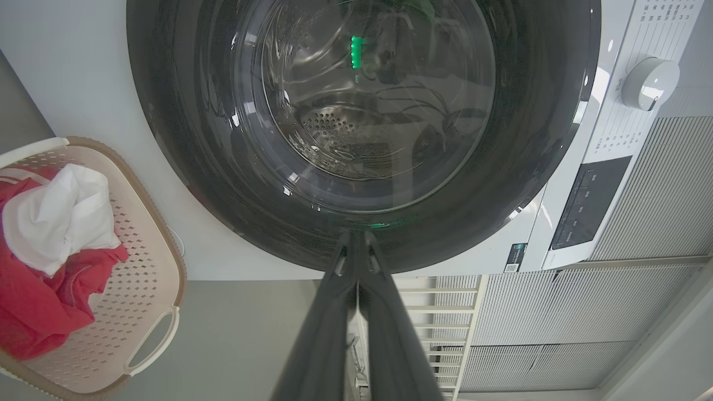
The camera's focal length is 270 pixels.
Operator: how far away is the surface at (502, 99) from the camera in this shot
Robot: approximately 31.6 centimetres
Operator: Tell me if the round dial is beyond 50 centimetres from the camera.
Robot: no
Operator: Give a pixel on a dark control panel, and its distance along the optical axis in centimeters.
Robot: (591, 203), 40.1 centimetres
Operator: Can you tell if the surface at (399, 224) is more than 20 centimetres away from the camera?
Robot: yes
